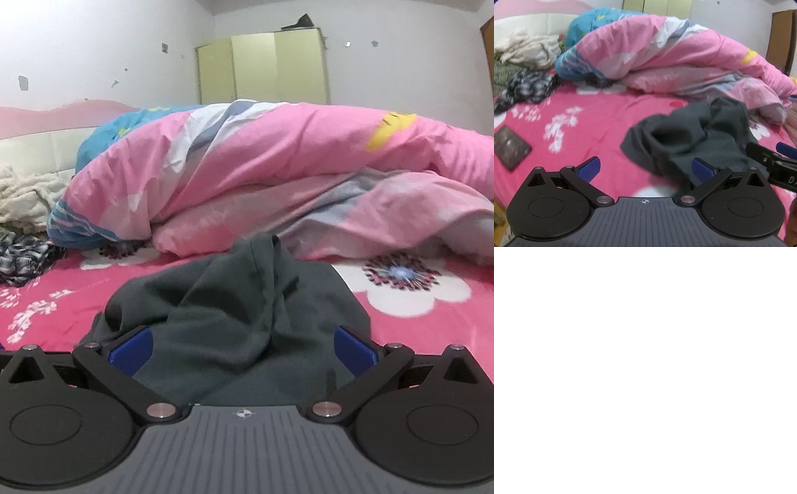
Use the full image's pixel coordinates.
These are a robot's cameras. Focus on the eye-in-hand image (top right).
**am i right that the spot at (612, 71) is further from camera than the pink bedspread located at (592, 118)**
Yes.

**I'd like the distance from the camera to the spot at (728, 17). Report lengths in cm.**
159.4cm.

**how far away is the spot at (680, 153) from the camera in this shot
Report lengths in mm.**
191mm.

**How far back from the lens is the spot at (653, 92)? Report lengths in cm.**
48.2cm.

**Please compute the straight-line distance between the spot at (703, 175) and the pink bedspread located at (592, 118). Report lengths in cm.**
28.9cm.

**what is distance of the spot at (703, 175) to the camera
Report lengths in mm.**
111mm.

